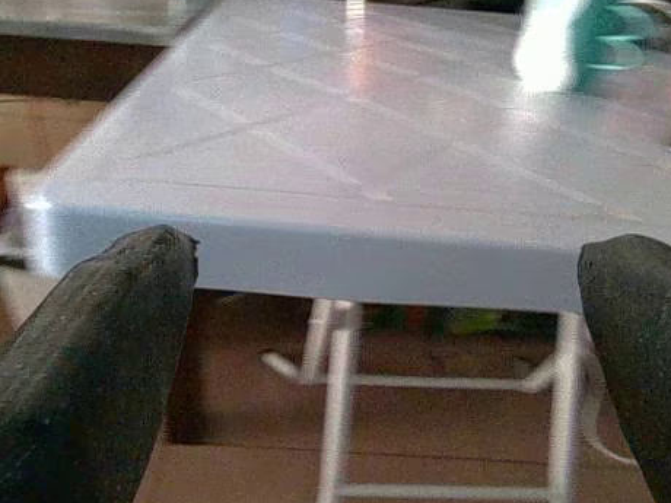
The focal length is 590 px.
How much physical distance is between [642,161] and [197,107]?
1.040 ft

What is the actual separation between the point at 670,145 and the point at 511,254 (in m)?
0.239

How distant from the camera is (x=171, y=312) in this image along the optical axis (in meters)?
0.091

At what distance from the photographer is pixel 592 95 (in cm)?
55.3

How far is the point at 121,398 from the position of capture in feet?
0.242

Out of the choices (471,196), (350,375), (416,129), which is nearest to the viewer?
(471,196)

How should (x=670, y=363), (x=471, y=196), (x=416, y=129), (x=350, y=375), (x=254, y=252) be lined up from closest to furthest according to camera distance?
(x=670, y=363) < (x=254, y=252) < (x=471, y=196) < (x=416, y=129) < (x=350, y=375)

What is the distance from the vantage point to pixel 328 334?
841mm

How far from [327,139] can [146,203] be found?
5.55 inches

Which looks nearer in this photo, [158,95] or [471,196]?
[471,196]

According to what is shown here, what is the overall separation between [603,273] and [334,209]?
216mm

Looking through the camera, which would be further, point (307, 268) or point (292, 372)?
point (292, 372)

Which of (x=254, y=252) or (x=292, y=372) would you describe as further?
(x=292, y=372)

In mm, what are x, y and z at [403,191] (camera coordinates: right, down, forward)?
(38, -34, 332)

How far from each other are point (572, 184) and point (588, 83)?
22.3 centimetres

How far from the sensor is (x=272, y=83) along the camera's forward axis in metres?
0.494

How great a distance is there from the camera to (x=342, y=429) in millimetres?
830

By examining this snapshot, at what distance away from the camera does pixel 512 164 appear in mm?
385

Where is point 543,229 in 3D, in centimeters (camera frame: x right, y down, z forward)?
(10.9, -1.2, 31.2)

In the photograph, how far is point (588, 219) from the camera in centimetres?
32.8

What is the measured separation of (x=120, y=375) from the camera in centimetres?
7.3

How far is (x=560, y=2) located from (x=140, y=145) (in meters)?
0.379

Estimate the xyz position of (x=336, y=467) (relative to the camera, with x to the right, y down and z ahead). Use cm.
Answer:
(0.1, 29.6, 83.3)
